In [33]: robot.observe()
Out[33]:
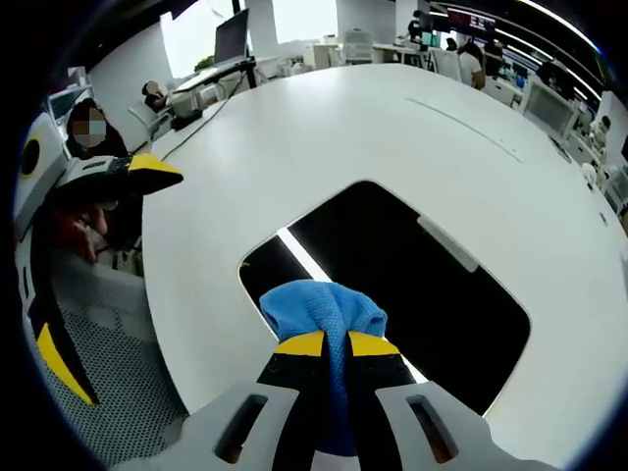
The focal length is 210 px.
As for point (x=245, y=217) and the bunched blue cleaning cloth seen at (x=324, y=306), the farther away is point (x=245, y=217).
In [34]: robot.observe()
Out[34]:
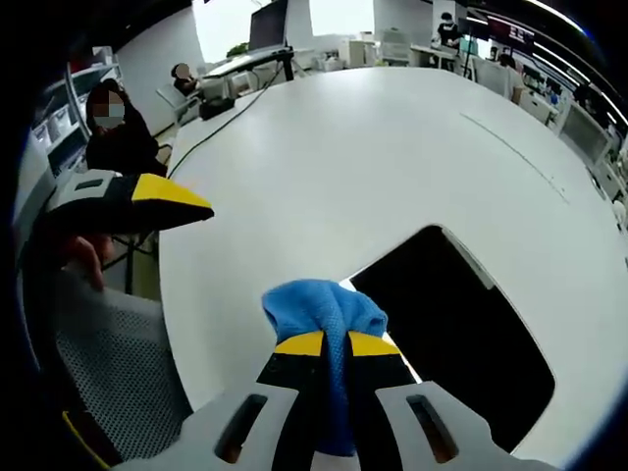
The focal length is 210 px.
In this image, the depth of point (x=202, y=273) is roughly 0.172m.
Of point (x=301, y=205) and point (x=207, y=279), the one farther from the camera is point (x=301, y=205).
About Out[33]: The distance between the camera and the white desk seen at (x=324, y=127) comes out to 0.294m.
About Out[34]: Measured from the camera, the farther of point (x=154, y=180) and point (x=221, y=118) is point (x=221, y=118).
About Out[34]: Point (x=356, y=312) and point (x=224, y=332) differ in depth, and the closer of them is point (x=356, y=312).
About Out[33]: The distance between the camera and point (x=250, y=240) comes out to 0.185m.
